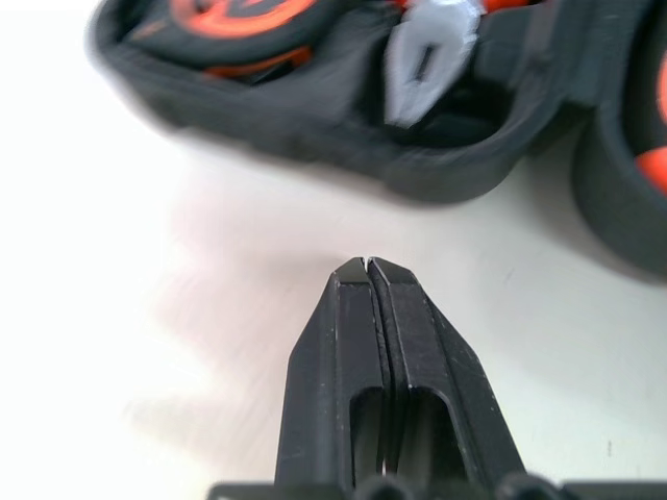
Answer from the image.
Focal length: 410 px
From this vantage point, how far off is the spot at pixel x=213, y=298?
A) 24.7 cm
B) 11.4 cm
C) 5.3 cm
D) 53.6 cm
B) 11.4 cm
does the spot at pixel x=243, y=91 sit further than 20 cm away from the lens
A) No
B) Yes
A) No
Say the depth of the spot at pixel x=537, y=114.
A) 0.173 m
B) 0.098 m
B) 0.098 m
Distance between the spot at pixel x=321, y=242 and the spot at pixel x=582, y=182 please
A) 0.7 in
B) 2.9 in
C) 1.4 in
B) 2.9 in
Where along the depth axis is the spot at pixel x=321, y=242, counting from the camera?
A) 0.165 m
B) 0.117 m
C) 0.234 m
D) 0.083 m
B) 0.117 m
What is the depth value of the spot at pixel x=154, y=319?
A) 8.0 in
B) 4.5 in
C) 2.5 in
B) 4.5 in
